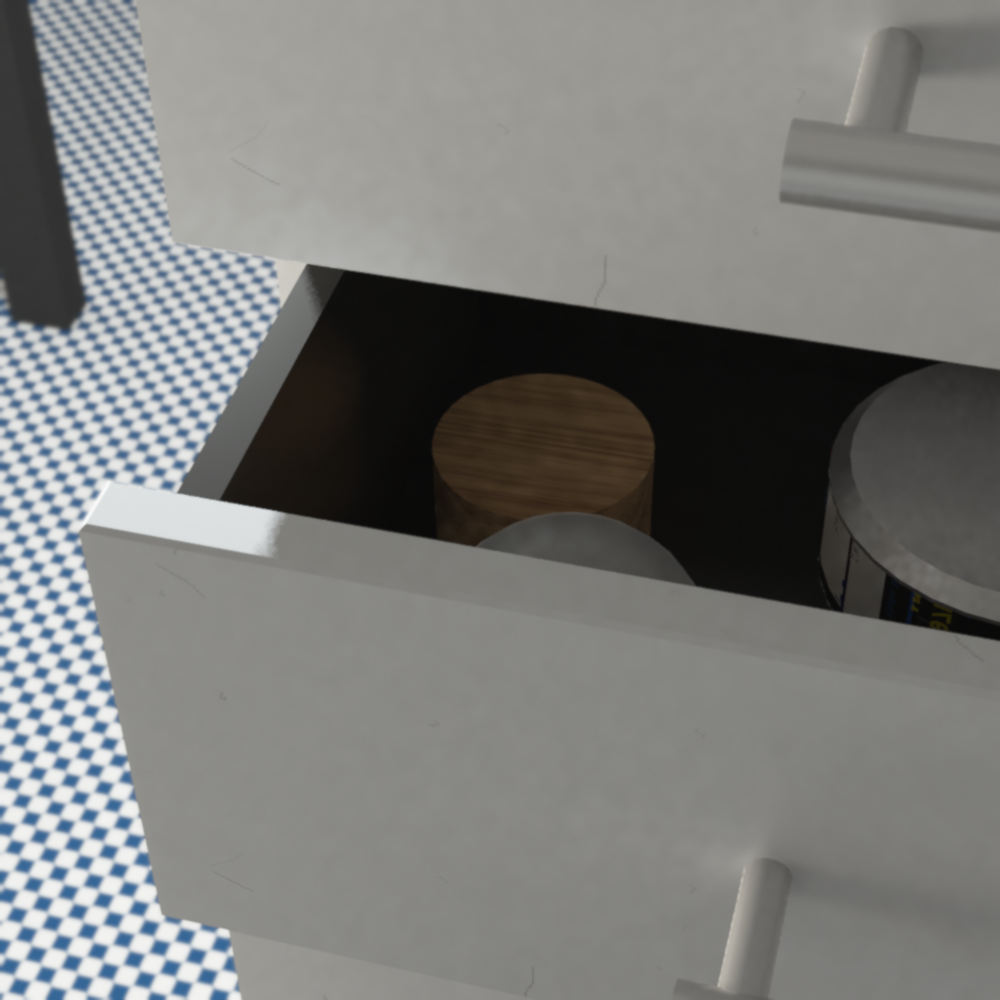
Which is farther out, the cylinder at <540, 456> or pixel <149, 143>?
Pixel <149, 143>
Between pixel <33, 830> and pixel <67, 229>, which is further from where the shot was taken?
Pixel <67, 229>
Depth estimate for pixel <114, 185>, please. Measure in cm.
287 centimeters
